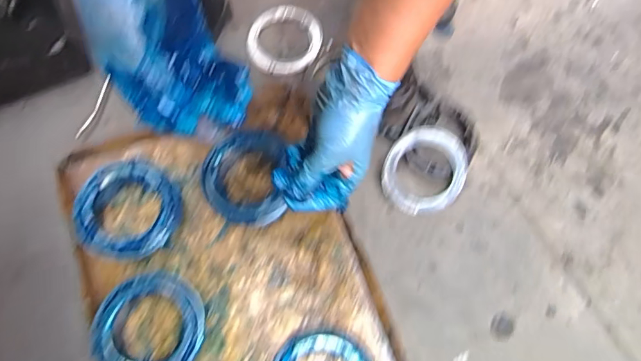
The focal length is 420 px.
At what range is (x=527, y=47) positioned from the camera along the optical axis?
71.8 centimetres

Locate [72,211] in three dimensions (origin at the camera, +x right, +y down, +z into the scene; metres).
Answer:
(-0.352, 0.043, 0.618)

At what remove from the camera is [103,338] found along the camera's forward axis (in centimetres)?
55.9

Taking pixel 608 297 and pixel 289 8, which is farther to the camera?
pixel 289 8

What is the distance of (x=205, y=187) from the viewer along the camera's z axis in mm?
616

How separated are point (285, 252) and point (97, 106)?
38.2cm

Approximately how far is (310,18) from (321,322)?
50.1 cm

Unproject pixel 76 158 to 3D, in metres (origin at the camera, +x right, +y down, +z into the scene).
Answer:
(-0.366, -0.034, 0.652)

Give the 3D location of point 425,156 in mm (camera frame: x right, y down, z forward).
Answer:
(160, -37, 633)

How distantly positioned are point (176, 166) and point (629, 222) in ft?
2.297

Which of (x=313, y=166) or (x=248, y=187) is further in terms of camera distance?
(x=248, y=187)

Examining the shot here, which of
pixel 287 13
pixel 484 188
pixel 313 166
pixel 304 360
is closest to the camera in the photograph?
pixel 313 166

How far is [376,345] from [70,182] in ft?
1.652

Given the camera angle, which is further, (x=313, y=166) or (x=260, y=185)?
(x=260, y=185)

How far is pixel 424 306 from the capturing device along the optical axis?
0.602 metres

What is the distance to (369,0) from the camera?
1.150 feet

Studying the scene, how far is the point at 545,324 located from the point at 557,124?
1.039 ft

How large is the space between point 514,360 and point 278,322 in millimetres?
336

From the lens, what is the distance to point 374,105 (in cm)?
36.5

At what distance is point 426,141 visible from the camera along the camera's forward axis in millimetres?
618

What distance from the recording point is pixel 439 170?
63.1cm

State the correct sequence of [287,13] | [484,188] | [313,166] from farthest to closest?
[287,13] > [484,188] > [313,166]

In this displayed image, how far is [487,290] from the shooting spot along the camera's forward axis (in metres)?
0.612
